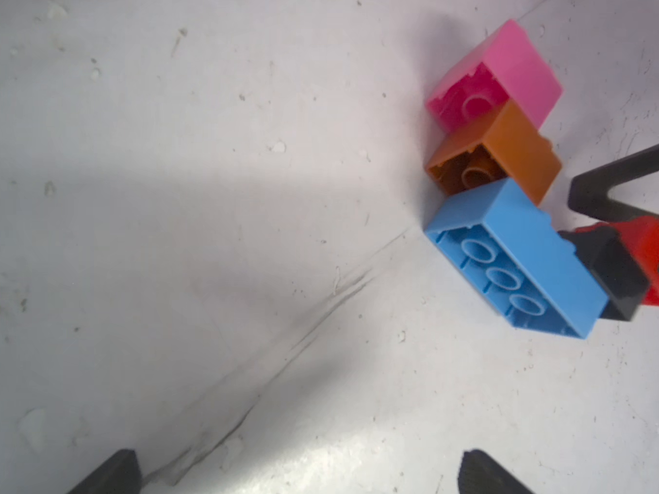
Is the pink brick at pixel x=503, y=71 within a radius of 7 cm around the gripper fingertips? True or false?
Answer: false
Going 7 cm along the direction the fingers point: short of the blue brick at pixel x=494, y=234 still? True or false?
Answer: false
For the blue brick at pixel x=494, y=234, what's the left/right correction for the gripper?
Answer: right 6.4 cm
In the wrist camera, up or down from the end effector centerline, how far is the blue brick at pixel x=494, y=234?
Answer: up 5.2 cm
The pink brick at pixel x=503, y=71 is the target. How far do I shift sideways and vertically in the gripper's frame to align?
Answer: right 6.8 cm and up 9.8 cm
